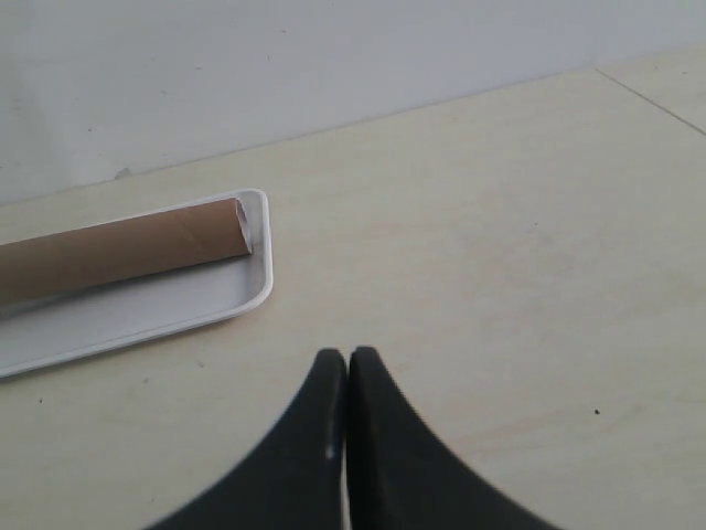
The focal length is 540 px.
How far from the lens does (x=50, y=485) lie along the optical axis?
13.18 inches

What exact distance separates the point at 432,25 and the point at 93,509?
578 mm

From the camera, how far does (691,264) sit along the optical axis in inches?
15.17

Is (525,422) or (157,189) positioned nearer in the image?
(525,422)

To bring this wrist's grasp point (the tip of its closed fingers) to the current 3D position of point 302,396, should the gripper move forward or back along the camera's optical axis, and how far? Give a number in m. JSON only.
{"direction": "back", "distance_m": 0.027}

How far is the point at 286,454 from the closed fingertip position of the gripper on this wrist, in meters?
0.045

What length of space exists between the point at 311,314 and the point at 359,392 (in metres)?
0.322

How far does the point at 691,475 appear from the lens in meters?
0.268

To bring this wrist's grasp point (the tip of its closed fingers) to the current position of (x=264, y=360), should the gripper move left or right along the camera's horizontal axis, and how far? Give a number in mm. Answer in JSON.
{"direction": "left", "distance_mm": 61}

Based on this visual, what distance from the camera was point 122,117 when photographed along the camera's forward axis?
647 mm

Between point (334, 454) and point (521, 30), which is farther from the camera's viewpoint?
point (521, 30)

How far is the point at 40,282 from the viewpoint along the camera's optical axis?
1.483ft

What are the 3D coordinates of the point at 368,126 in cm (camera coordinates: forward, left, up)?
(69.1, -2.2, 14.8)

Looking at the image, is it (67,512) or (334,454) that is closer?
(334,454)

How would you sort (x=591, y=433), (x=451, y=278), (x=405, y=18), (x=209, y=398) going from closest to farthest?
(x=591, y=433), (x=209, y=398), (x=451, y=278), (x=405, y=18)

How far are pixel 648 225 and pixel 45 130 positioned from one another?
63.8 cm

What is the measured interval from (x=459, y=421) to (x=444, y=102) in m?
0.488

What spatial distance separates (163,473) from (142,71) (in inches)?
18.07

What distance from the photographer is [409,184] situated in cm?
55.1

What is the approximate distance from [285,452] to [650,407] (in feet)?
0.954

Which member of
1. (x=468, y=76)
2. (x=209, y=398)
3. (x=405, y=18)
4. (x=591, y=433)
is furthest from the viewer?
(x=468, y=76)

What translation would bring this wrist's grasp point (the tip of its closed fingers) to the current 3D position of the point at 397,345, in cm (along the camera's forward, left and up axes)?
(25.3, -3.2, -3.8)

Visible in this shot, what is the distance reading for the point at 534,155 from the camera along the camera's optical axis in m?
0.552

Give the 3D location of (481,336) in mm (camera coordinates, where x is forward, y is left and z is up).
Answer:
(366, -87, -63)

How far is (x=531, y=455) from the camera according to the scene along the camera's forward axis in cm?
29.2

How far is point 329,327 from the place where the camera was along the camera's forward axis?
400 millimetres

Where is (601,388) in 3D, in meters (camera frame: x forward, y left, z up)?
(0.317, -0.145, -0.084)
